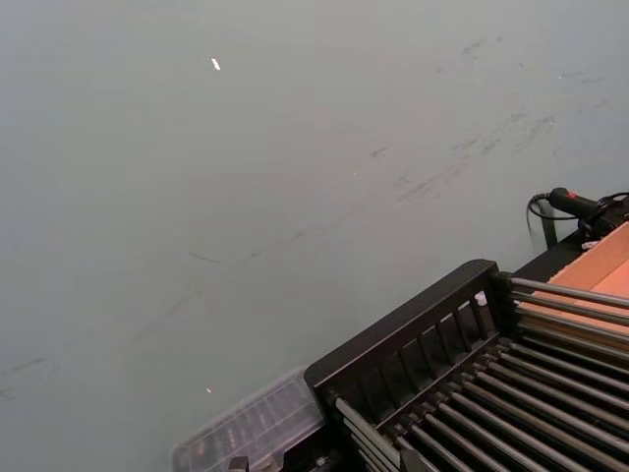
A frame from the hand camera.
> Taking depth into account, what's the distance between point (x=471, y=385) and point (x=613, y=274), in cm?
approx 21.2 cm
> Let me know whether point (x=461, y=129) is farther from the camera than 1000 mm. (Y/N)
N
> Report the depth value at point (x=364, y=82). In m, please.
Estimated at 0.439 m.
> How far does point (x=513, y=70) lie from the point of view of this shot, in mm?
522 mm.
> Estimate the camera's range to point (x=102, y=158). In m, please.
I'd estimate 0.371 m.
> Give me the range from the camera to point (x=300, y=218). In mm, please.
Looks like 455 mm.
